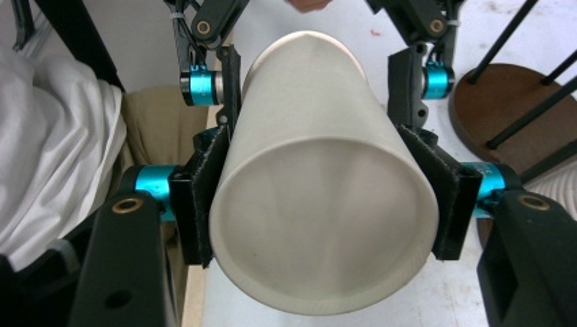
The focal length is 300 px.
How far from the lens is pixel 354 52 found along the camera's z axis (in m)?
0.29

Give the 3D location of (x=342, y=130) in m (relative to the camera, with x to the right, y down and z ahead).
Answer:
(0.012, -0.007, 0.066)

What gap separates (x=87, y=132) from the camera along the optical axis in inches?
11.41

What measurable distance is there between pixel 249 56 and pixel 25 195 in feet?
0.74

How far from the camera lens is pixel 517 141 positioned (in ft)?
0.77

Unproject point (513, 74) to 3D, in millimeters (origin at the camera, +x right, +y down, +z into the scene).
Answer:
(203, -80, 265)

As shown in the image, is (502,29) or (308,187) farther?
(502,29)

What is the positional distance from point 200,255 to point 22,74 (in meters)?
0.28

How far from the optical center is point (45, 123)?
0.888 ft

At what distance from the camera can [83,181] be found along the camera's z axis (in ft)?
0.90

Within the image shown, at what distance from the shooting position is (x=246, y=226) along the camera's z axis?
2.97 inches

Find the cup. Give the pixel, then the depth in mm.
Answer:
(324, 225), 76 mm

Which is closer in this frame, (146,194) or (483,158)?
(146,194)

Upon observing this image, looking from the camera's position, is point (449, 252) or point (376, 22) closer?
point (449, 252)

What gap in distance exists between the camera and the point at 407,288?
0.648 ft

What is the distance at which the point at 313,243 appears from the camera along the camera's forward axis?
78mm

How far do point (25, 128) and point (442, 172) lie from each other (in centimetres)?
30.7

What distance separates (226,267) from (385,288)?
0.04m
